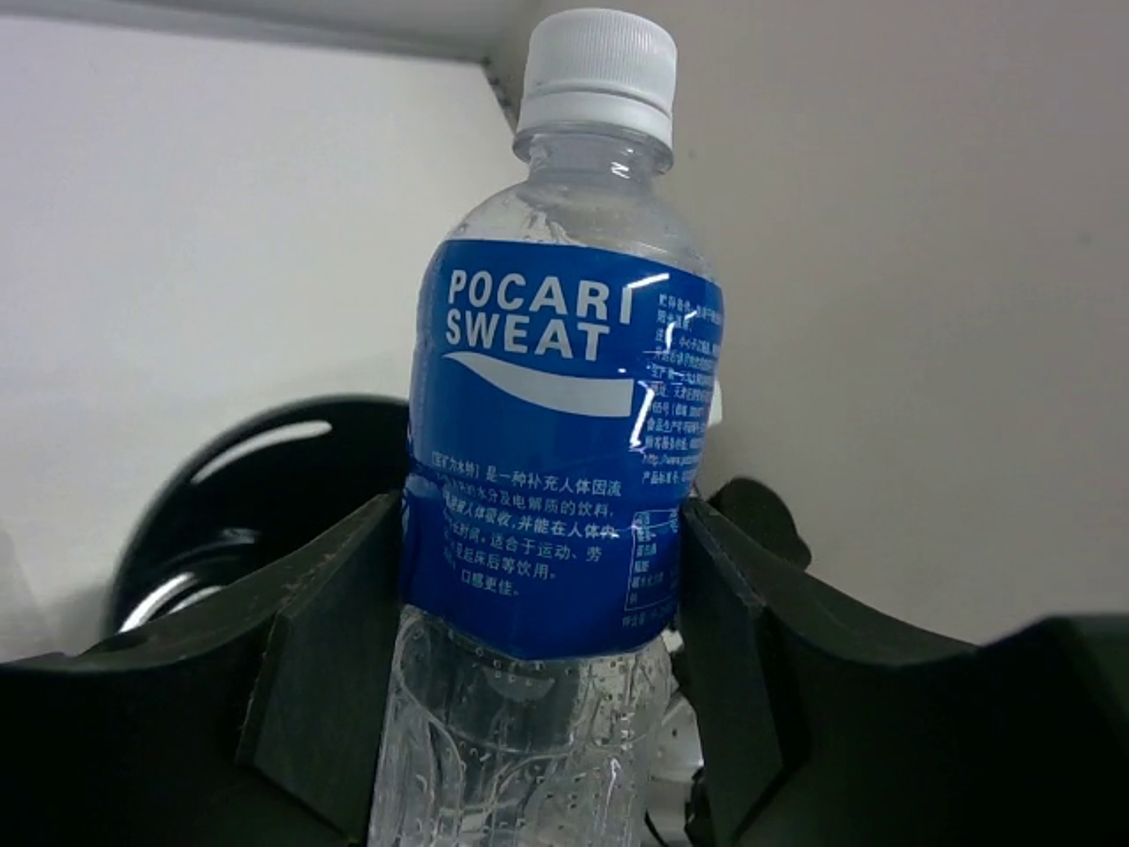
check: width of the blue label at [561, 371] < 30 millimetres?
no

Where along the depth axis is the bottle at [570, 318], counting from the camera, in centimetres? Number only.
11.3

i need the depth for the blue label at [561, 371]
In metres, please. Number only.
0.114

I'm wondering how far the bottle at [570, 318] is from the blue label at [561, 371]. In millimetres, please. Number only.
9

